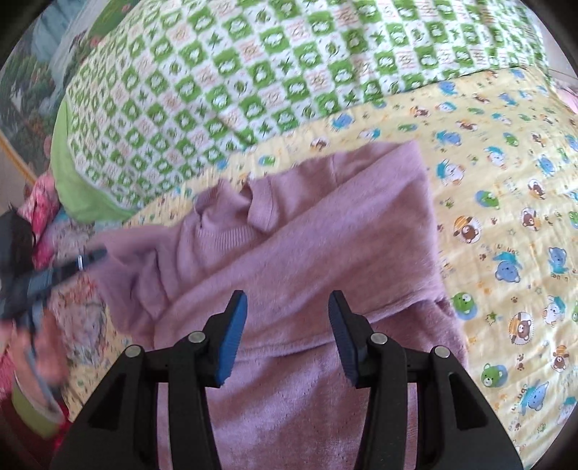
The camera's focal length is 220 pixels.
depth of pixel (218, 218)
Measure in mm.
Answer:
322 millimeters
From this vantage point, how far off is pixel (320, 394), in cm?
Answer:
16.6 centimeters
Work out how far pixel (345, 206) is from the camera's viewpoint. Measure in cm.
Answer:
22.6 centimeters
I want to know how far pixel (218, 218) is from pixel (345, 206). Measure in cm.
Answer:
18.9 centimeters
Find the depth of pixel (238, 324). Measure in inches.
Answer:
3.7 inches
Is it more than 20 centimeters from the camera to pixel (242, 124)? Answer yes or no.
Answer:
yes
